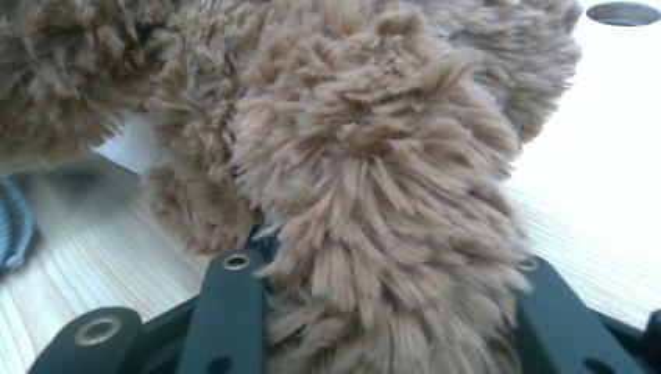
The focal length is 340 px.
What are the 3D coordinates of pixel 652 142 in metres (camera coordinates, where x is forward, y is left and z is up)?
(0.176, -0.169, 0.023)

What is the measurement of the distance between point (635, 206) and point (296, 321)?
0.559 feet

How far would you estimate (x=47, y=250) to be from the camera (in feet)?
0.638

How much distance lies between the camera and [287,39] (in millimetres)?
74

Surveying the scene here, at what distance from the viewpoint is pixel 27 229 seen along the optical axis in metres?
0.201

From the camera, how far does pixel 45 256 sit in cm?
19.2

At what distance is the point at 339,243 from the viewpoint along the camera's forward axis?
0.066m

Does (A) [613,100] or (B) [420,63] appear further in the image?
(A) [613,100]

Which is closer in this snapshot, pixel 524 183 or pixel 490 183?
pixel 490 183

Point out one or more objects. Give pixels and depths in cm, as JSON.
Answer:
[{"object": "bear", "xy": [373, 194], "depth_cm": 6.7}]

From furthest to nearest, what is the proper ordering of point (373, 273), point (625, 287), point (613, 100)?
point (613, 100)
point (625, 287)
point (373, 273)

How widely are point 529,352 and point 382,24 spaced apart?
0.220 feet

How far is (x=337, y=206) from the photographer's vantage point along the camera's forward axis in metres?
0.067

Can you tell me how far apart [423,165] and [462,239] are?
0.051 ft

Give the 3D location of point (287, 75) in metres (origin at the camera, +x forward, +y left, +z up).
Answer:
(0.074, 0.009, 0.024)

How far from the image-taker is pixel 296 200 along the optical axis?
0.070 m

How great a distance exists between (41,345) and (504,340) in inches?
7.68

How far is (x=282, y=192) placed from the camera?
0.071 meters
